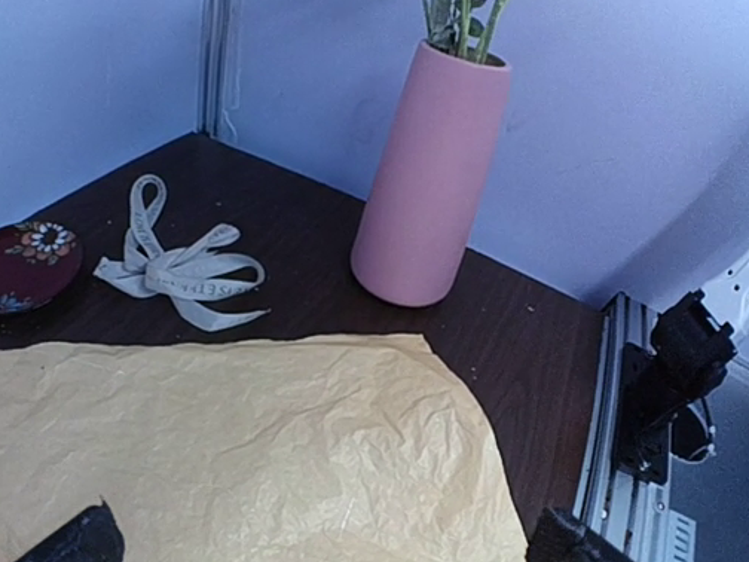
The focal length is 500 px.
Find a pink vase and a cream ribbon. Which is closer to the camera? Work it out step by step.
Pink vase: pixel (421, 208), depth ~ 46.7 cm
Cream ribbon: pixel (183, 272), depth ~ 51.5 cm
Compare the depths: 46.7 < 51.5
Closer: pink vase
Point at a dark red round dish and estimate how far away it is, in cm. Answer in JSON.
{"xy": [15, 269], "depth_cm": 49.0}
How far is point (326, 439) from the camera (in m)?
0.40
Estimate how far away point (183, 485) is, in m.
0.35
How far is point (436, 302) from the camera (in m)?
0.55
